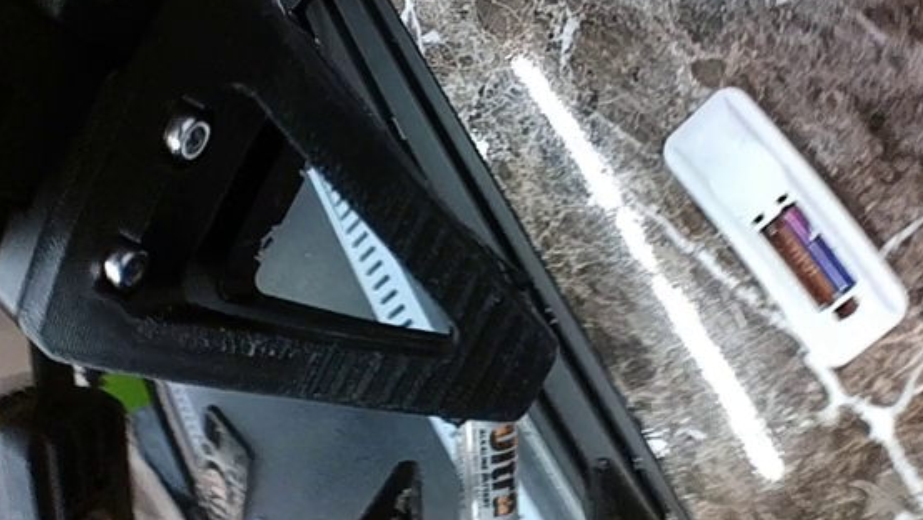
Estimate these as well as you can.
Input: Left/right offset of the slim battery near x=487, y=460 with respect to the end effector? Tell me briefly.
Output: Estimate: 3 millimeters to the left.
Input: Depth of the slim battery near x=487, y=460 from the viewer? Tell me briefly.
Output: I'd say 83 millimeters.
